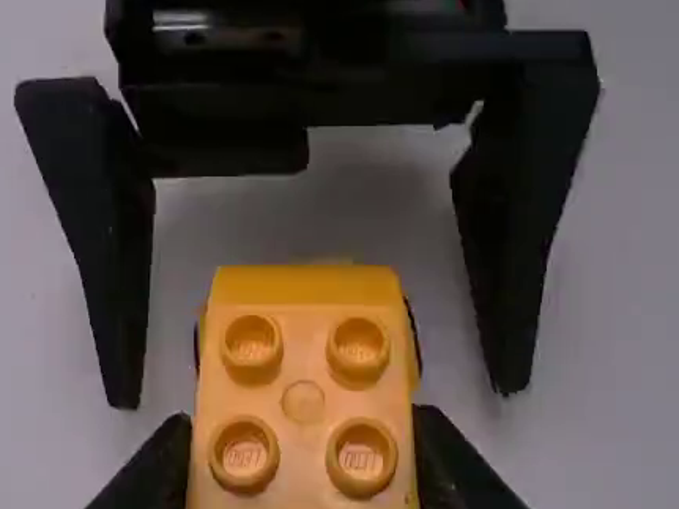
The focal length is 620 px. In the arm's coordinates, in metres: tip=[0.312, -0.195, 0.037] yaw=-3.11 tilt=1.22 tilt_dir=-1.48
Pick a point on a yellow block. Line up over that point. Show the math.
Yellow block: pixel (304, 489)
Where the gripper would land: (304, 443)
Gap right in the image ≈ 0.001 m
Gap up in the image ≈ -0.010 m
Image right, in the arm's axes = (cos(yaw), sin(yaw)) = (cos(-3.11), sin(-3.11)) = (-1.000, -0.032)
Image up, in the arm's axes = (-sin(yaw), cos(yaw)) = (0.032, -1.000)
Move = gap right · image right + gap up · image up = 0.001 · (-1.000, -0.032) + (-0.010) · (0.032, -1.000) = (-0.001, 0.010) m
New position = tip + move = (0.312, -0.195) + (-0.001, 0.010) = (0.311, -0.185) m
Distance to move = √((-0.001)² + 0.010²) = 0.010 m
Lined up already (within 0.02 m)? 0.010 < 0.02, so yes
